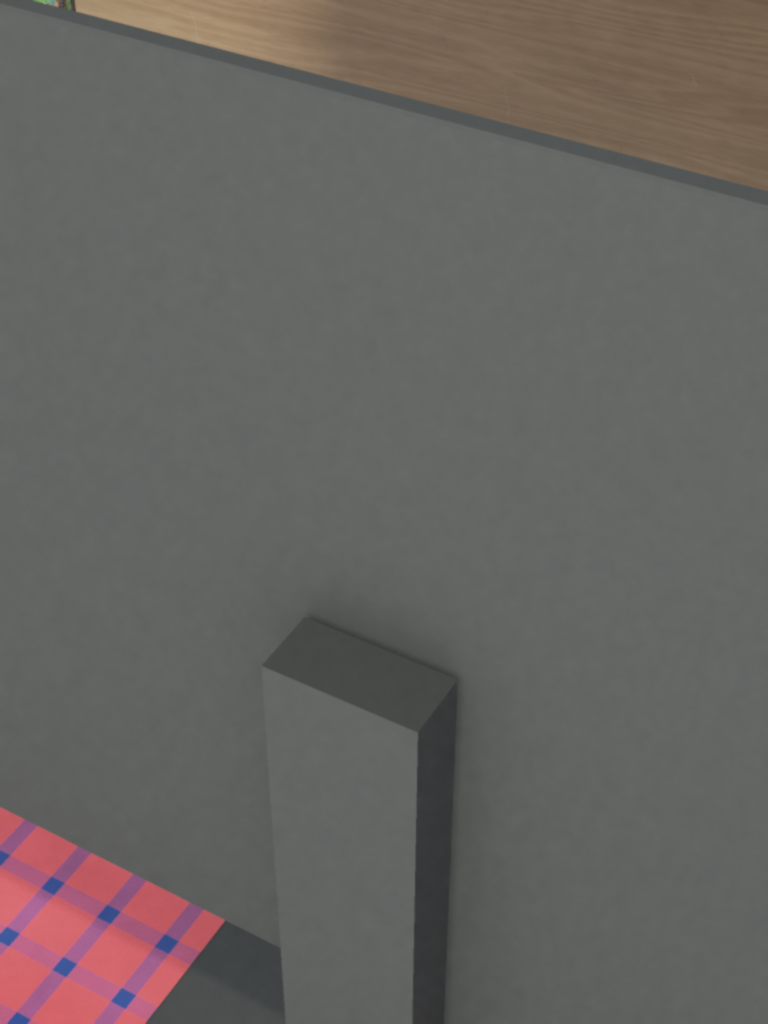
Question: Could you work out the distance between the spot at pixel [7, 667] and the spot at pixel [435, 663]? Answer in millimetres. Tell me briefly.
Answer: I get 210 millimetres.

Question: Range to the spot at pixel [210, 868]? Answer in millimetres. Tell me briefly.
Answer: Roughly 649 millimetres from the viewpoint.

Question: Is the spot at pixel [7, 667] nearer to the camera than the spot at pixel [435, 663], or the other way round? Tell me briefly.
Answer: The spot at pixel [435, 663] is closest.

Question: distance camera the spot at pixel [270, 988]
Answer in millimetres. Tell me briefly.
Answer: About 732 millimetres.

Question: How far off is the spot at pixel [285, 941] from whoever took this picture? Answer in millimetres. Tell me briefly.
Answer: Looks like 597 millimetres.

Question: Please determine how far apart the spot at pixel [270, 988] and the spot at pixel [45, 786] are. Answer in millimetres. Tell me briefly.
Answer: roughly 142 millimetres

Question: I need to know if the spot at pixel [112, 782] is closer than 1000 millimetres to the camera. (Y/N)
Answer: Y

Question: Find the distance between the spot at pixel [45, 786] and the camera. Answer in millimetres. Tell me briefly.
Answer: I'd say 680 millimetres.

